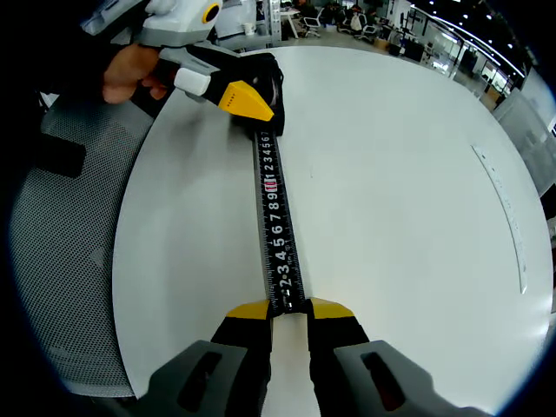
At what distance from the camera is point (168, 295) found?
12.8 centimetres

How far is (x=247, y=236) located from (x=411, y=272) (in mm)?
147

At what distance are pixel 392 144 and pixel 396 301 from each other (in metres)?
0.175

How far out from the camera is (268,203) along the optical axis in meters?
0.139

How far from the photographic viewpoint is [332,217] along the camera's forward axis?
0.152 meters

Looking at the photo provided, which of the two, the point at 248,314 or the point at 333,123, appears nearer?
the point at 248,314

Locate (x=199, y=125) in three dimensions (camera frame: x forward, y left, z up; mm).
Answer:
(215, 119, 122)

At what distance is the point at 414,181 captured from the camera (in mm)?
165

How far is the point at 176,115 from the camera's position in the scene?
0.238 meters

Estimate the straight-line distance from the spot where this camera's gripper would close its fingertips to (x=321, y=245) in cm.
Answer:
4.7

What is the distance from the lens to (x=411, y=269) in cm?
12.9

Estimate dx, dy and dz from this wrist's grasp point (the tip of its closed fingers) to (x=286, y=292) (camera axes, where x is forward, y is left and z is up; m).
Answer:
(-0.013, 0.003, 0.010)

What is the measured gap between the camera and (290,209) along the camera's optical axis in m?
0.157

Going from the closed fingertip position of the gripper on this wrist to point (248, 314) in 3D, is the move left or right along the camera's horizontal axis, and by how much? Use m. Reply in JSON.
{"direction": "left", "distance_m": 0.023}

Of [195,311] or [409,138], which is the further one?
[409,138]

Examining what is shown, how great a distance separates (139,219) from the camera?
161 millimetres

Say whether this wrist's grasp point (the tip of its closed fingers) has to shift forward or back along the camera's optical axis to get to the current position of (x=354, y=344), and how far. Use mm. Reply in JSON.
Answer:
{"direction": "back", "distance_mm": 66}

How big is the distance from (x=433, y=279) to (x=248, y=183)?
201mm

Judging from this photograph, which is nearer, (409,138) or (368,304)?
(368,304)

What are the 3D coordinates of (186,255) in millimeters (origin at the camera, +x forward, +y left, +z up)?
(143, 87, -38)

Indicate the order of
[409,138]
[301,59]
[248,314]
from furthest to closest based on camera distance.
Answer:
[301,59] > [409,138] > [248,314]

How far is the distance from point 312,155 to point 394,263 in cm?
13.0

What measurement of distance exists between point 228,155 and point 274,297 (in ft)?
0.494

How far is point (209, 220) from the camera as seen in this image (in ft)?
0.513

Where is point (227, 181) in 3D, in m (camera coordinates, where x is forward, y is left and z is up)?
(0.172, 0.056, 0.031)

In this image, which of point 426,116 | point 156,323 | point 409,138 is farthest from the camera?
point 426,116

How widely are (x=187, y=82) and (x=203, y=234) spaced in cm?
14.1
